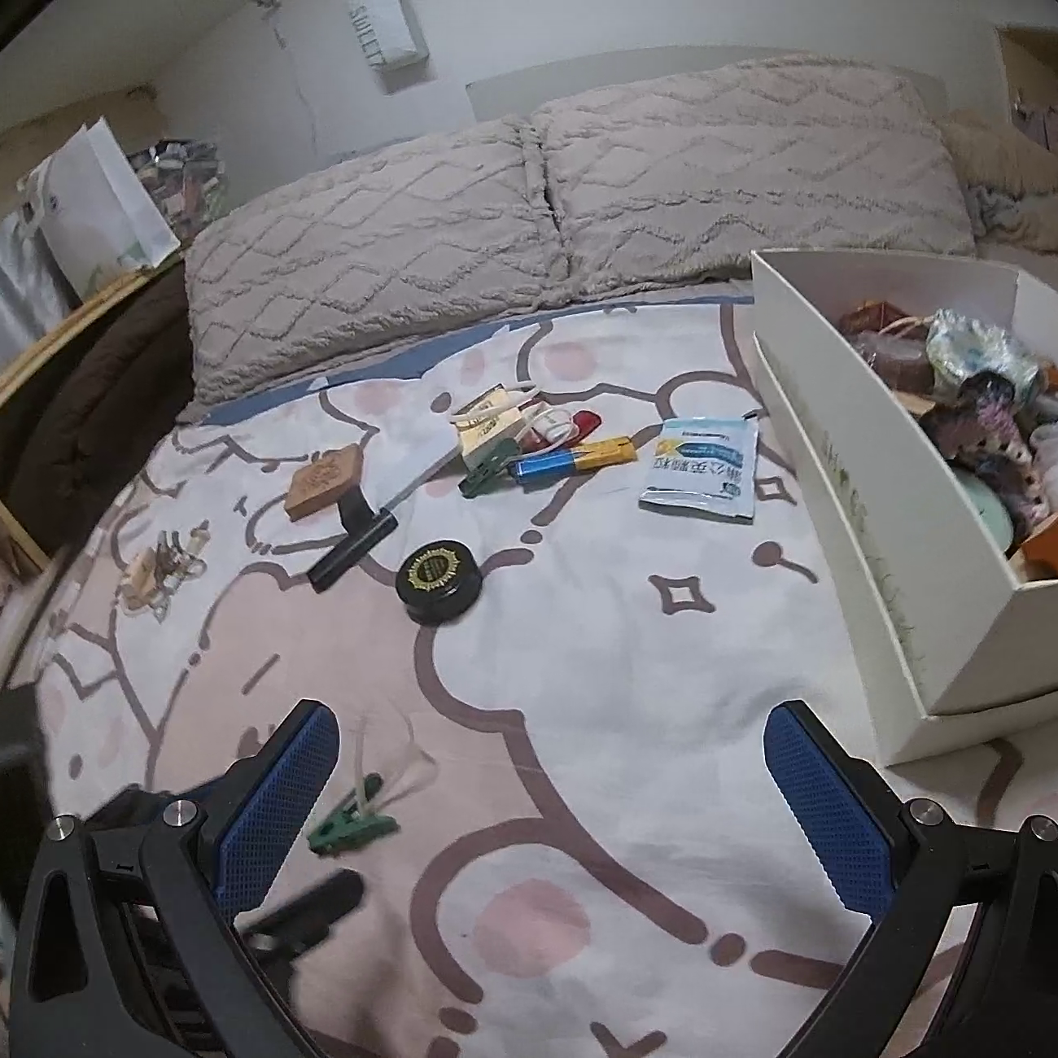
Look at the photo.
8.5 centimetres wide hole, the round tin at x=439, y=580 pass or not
yep
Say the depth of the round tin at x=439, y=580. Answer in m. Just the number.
0.274
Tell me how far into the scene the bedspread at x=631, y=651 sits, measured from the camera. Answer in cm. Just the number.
23.1
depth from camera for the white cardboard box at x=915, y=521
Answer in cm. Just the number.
13.9
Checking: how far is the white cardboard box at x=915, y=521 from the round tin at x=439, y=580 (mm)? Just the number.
232
